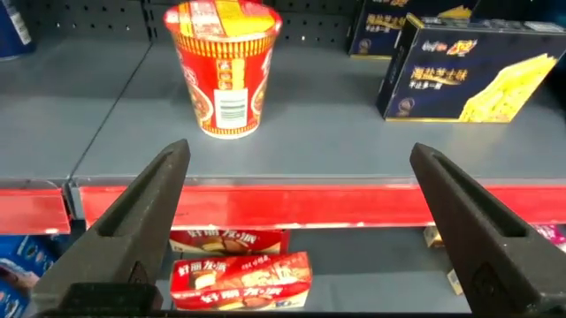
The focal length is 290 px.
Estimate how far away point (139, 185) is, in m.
0.092
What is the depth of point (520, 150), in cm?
30.6
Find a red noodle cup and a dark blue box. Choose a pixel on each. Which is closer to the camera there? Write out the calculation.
Red noodle cup: at (225, 65), depth ≈ 23.5 cm
Dark blue box: at (473, 71), depth ≈ 29.5 cm
Comparison: 23.5 < 29.5
Closer to the camera: red noodle cup
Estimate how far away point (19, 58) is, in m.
0.376
